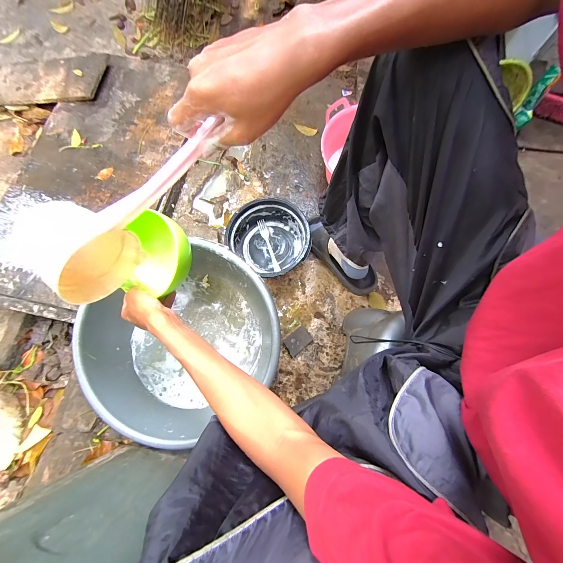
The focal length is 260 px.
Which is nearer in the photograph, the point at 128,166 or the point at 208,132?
the point at 208,132

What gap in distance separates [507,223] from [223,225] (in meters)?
0.72

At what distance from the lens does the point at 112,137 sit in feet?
2.67

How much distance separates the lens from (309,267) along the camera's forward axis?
775 millimetres

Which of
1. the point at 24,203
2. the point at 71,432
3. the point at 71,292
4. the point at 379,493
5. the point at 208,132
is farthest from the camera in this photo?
the point at 24,203

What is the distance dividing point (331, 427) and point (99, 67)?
120.8 cm

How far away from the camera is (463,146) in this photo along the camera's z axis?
278 millimetres

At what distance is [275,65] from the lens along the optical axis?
7.65 inches

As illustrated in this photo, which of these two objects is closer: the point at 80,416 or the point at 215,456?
the point at 215,456

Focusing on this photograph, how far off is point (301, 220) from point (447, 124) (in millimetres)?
463

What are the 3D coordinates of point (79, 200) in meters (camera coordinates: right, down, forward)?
(-0.592, -0.236, 0.752)

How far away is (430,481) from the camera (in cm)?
25.7

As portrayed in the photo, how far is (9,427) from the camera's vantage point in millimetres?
694

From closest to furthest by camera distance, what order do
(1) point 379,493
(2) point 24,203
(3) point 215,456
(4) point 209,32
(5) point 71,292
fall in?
(1) point 379,493
(3) point 215,456
(5) point 71,292
(2) point 24,203
(4) point 209,32

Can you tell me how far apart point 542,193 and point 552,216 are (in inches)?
3.38

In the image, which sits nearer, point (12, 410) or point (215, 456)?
point (215, 456)

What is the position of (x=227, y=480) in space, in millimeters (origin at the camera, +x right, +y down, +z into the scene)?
(-58, 212, 272)

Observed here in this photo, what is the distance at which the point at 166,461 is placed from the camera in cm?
52.0

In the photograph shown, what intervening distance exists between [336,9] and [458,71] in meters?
0.14

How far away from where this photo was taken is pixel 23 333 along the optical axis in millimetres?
741

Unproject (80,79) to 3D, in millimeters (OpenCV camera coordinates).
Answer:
(-644, -647, 820)

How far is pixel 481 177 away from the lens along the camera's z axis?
287 mm

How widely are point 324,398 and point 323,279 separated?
1.503 feet
